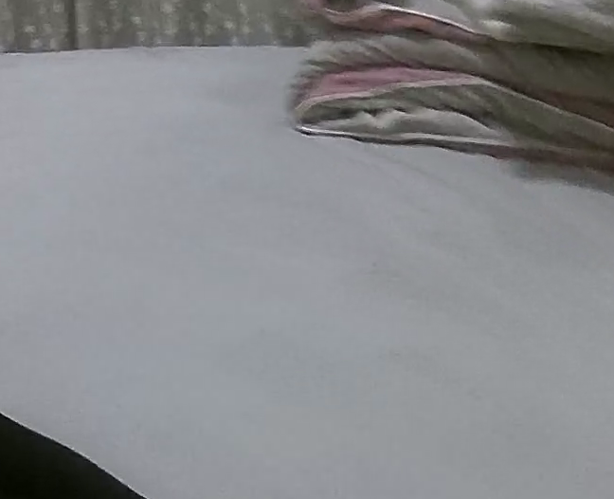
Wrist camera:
What distance separates pixel (183, 133) from the pillow located at (565, 18)? Answer: Roughly 349 millimetres.
Judging by depth only, is the pillow located at (565, 18) nearer to the viewer than pixel (228, 51)? Answer: yep
how far away is pixel (173, 24) from pixel (484, 189) Answer: approx 1851 millimetres
Depth estimate for pixel (173, 24), please. Answer: Its depth is about 2170 millimetres.
Looking at this photo, is pixel (183, 133) or pixel (75, 235) farther from where the picture was taken? Answer: Pixel (183, 133), I'd say.
